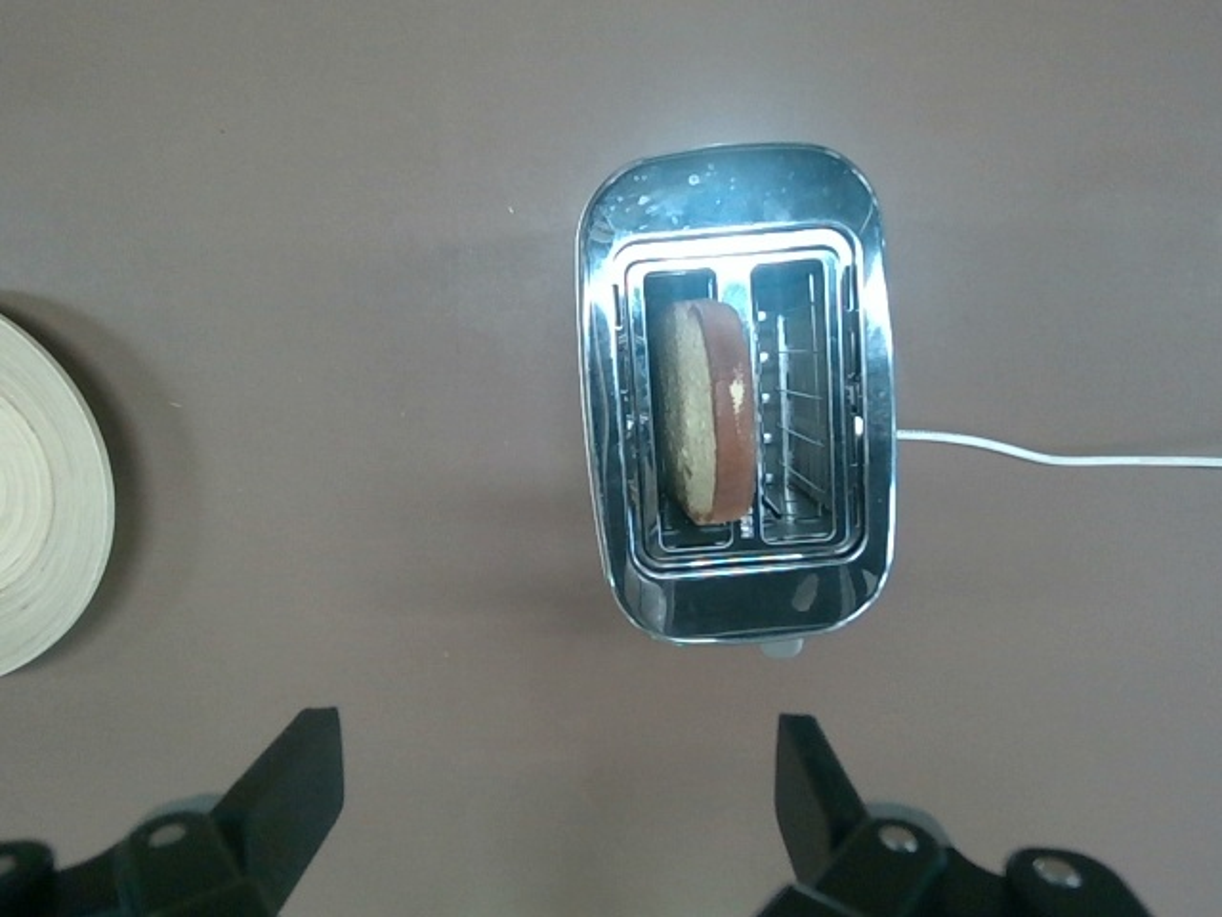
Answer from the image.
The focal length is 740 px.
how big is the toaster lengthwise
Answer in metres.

0.246 meters

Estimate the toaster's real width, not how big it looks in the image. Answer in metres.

0.153 meters

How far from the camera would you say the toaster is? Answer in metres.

0.353 meters

